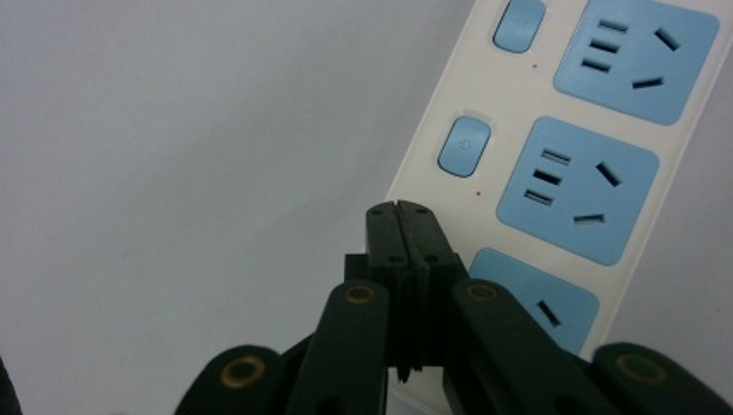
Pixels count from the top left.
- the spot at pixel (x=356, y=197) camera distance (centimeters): 15.1
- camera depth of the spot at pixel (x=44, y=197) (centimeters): 18.2
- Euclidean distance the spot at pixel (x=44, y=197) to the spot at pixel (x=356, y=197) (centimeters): 15.7
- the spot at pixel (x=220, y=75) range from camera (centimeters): 17.2
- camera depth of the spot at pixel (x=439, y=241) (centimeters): 8.3
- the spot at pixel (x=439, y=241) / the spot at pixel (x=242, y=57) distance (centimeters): 13.7
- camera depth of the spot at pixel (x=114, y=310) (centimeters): 16.5
